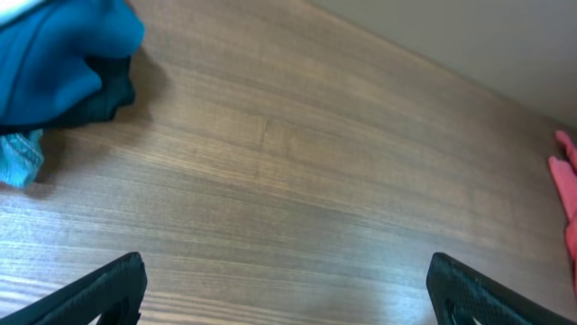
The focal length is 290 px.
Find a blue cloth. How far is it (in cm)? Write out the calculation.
Pixel: (21, 153)
Edges: (22, 134), (22, 187)
Size in pixels = 187 - 134 = 53 px
Actual size ~ 4.2 cm
Depth = focal length * actual size / size in pixels = 290 * 4.2 / 53 = 23.0 cm
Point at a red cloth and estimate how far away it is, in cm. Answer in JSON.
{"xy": [562, 170], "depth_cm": 64.8}
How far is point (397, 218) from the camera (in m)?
0.406
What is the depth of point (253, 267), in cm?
30.2
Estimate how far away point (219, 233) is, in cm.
30.3
